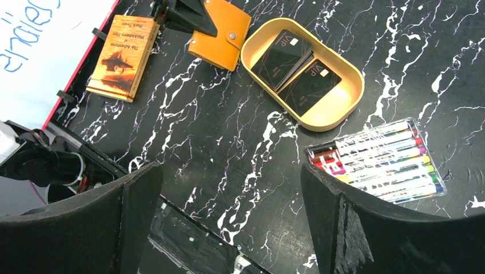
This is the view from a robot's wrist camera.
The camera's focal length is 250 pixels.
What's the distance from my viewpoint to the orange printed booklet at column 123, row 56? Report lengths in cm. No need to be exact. 50 cm
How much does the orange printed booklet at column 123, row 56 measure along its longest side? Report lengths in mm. 177 mm
